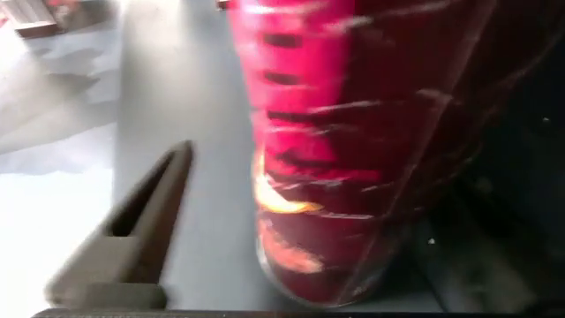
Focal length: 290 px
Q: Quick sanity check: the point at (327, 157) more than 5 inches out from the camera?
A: No
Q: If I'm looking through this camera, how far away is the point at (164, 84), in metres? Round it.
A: 0.26 metres
